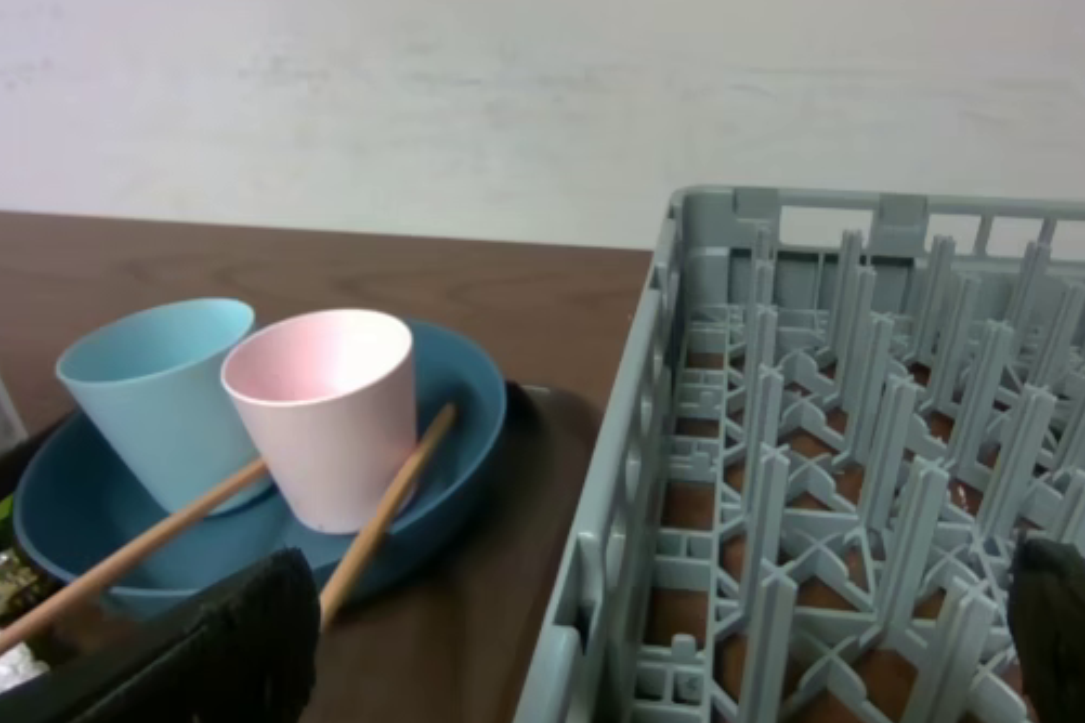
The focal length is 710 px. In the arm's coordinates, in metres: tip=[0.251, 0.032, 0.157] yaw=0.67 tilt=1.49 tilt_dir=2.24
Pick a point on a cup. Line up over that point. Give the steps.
Cup: pixel (319, 373)
Where the gripper would land: below the image
Offset right in the image ≈ -0.154 m
Offset up in the image ≈ 0.210 m
Image right, in the arm's axes = (cos(yaw), sin(yaw)) = (cos(0.67), sin(0.67)) = (0.784, 0.621)
Image up, in the arm's axes = (-sin(yaw), cos(yaw)) = (-0.621, 0.784)
Move = offset right × image right + offset up × image up = -0.154 × (0.784, 0.621) + 0.210 × (-0.621, 0.784) = (-0.251, 0.069) m
New position = tip + move = (0.251, 0.032) + (-0.251, 0.069) = (0.000, 0.101) m
Distance to move = √((-0.251)² + 0.069²) = 0.260 m
Lined up before the move (within 0.02 m)? 0.260 ≥ 0.02, so no
